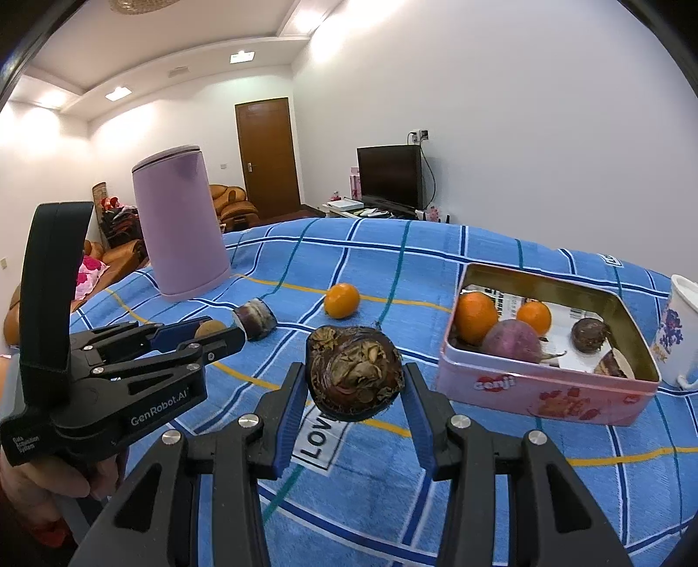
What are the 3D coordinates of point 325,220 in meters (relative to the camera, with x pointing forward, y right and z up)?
(0.418, -0.044, 0.131)

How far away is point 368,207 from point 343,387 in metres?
2.201

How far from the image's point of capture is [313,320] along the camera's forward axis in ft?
0.941

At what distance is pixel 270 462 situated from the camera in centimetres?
6.4

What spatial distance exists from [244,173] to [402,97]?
121.47 inches

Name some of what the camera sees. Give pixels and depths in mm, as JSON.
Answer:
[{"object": "pink tin", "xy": [545, 393], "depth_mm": 143}]

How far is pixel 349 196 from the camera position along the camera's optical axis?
2.792 m

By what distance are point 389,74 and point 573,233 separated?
1747 mm

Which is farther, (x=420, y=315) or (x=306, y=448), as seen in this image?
(x=420, y=315)

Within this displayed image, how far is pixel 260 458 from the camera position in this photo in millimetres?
65

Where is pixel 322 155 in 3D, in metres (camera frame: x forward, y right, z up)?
(3.086, -0.391, 1.886)

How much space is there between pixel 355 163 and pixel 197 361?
2735mm

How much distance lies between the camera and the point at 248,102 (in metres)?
3.161

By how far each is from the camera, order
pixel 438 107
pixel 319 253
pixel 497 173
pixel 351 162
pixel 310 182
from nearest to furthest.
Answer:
pixel 319 253
pixel 497 173
pixel 438 107
pixel 351 162
pixel 310 182

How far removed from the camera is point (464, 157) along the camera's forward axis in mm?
1320

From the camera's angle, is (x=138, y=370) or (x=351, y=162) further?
(x=351, y=162)

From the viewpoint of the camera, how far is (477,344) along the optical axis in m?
0.219

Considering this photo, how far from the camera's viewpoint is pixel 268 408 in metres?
0.086
